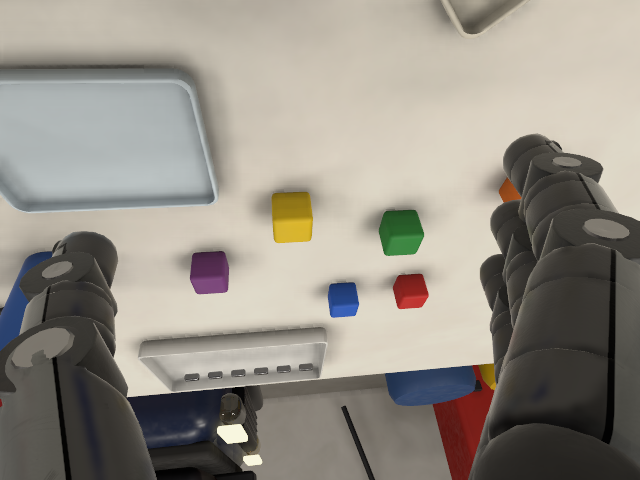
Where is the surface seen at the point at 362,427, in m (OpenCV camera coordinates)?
(0.457, 2.016, 4.106)

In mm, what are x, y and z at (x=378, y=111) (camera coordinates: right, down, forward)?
(40, -87, 260)

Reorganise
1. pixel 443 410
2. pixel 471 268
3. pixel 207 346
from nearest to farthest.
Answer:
pixel 471 268 → pixel 207 346 → pixel 443 410

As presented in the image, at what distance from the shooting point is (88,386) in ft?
0.250

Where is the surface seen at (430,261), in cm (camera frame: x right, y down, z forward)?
(12.5, 2.4, 43.3)

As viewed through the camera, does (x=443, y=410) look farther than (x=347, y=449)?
No

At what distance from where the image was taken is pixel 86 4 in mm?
190

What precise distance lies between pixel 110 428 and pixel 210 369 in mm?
623

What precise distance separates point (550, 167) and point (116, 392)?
114 mm

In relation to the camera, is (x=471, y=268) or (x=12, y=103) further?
(x=471, y=268)

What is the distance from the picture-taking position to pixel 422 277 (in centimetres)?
44.8

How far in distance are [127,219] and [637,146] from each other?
428 millimetres

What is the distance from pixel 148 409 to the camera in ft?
5.032

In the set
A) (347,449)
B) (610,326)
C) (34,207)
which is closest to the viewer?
(610,326)

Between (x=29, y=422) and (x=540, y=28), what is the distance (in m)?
0.286

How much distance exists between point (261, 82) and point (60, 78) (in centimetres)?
10.8

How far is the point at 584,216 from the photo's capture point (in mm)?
75

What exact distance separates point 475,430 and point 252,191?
273.6 centimetres

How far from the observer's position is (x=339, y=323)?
1.809 ft

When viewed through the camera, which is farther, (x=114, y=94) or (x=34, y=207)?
(x=34, y=207)

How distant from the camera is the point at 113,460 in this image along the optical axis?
0.211ft

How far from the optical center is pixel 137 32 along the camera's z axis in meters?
0.203

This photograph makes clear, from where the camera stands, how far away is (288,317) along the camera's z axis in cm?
51.6
